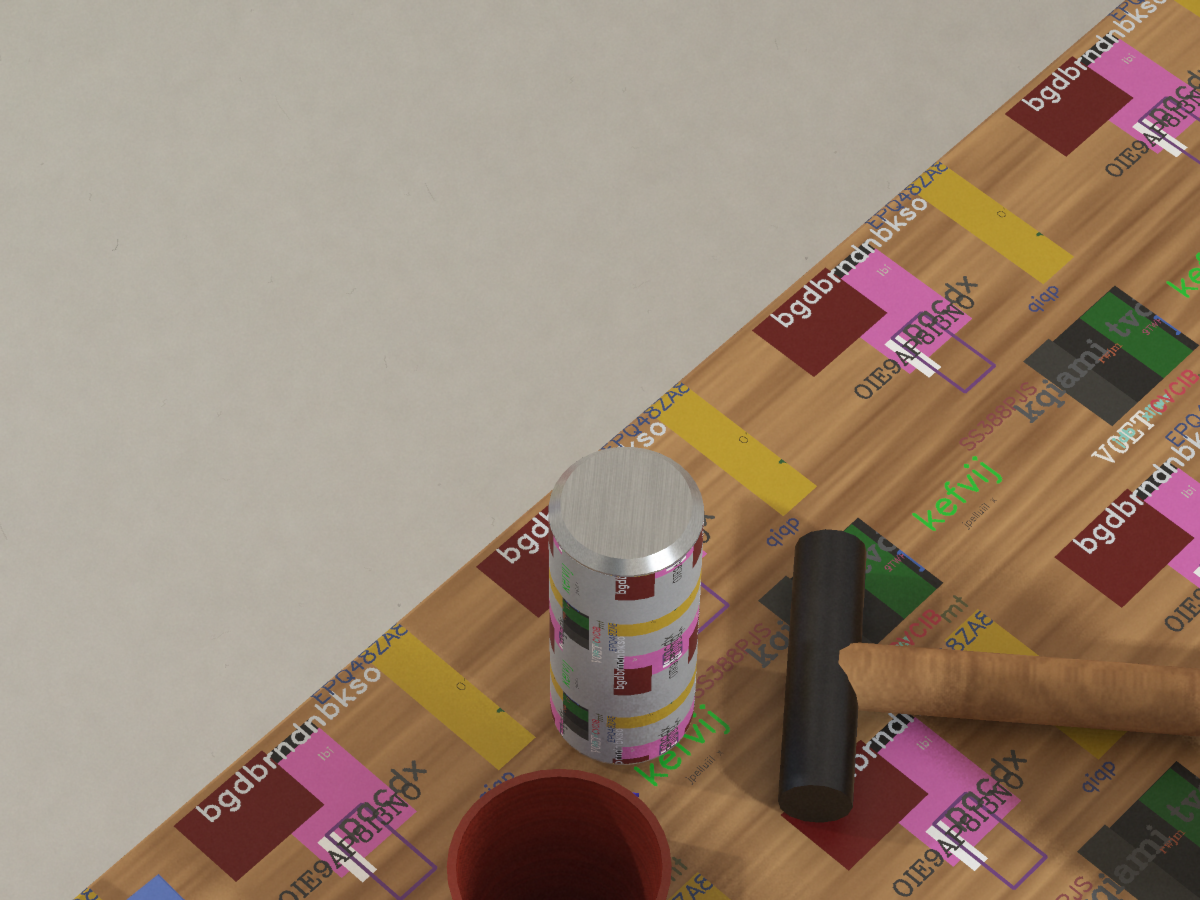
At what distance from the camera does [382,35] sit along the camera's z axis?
106.72 inches

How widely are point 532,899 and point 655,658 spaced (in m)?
0.094

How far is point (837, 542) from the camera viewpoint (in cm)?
139.4

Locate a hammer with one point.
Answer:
[931,683]

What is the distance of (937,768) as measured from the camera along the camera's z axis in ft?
4.492

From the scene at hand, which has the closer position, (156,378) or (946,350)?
(946,350)

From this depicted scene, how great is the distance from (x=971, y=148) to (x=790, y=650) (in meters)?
0.267

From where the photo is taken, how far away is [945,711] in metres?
1.367

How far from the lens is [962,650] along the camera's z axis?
4.515ft

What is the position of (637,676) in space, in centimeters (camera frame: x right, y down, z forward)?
(1.3, 7.9, 131.5)

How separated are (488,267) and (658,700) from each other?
1.278 meters

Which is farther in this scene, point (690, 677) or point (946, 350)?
point (946, 350)

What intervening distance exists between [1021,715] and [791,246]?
49.56 inches

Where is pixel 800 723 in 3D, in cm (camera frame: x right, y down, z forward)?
(7.2, 9.9, 135.2)

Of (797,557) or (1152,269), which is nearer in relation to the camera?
(797,557)

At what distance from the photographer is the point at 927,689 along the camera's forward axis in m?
1.363

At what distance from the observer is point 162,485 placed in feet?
8.145

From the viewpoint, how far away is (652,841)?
4.057ft
